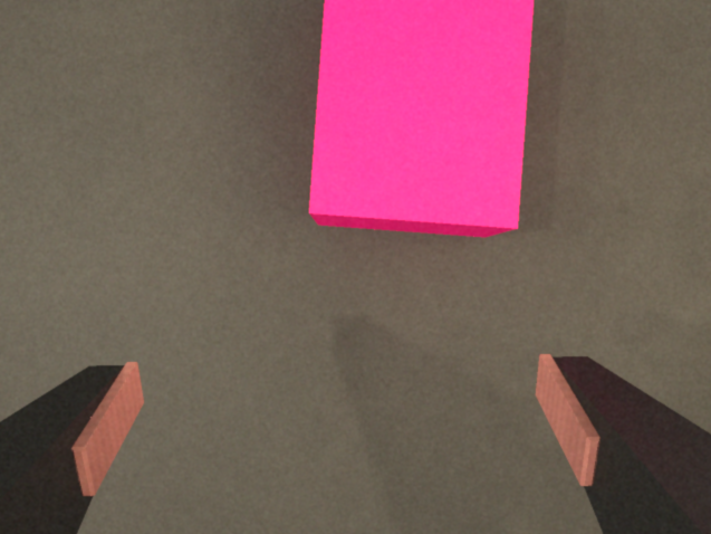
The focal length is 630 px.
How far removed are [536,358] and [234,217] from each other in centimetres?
11.3

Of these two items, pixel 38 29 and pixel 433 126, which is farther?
pixel 38 29

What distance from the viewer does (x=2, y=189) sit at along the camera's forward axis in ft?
0.708

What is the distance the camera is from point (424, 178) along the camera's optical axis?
0.567 feet

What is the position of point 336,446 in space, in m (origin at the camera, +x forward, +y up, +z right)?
(0.215, -0.061, -0.006)

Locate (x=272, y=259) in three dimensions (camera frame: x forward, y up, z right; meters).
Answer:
(0.215, 0.002, -0.028)

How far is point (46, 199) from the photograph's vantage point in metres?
0.216

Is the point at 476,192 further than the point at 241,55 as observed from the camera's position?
No

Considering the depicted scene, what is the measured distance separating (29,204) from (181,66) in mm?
70

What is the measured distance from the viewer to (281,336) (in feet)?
0.706

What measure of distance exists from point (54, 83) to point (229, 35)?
0.062 m

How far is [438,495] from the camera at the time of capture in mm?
215

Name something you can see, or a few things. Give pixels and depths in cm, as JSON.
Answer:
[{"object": "block", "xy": [421, 114], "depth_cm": 17.3}]

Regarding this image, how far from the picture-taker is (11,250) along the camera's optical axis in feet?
0.707

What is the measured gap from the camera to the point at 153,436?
8.46 inches

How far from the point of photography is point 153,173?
21.6 centimetres

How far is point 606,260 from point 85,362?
18.1cm
